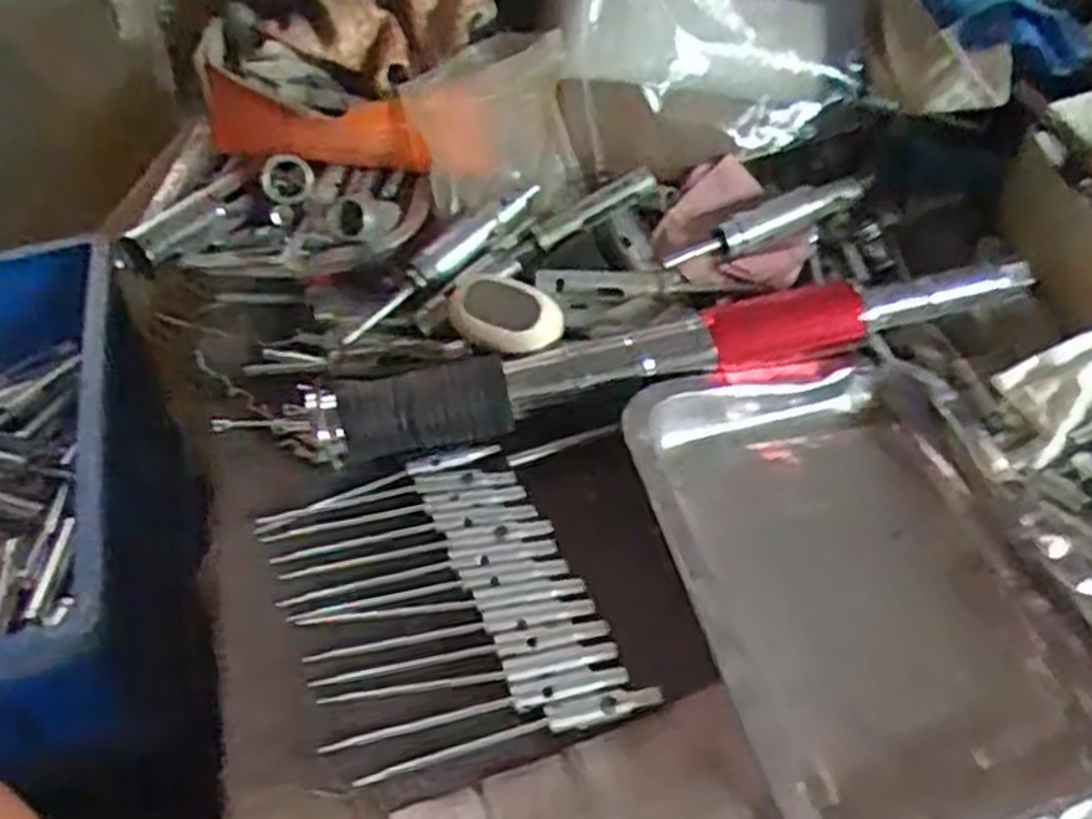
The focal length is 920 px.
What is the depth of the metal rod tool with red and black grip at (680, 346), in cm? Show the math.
Endpoints: (320, 431), (1030, 284)
Actual span ~ 39.3 cm
Span in pixels = sqrt((1030 - 320)**2 + (431 - 284)**2) = 725 px
Distance = focal length * actual span / span in pixels = 920 * 39.3 / 725 = 49.9 cm
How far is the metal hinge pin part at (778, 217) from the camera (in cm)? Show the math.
Endpoints: (663, 267), (869, 177)
Actual span ~ 13.6 cm
Span in pixels = sqrt((869 - 663)**2 + (267 - 177)**2) = 225 px
Distance = focal length * actual span / span in pixels = 920 * 13.6 / 225 = 55.6 cm
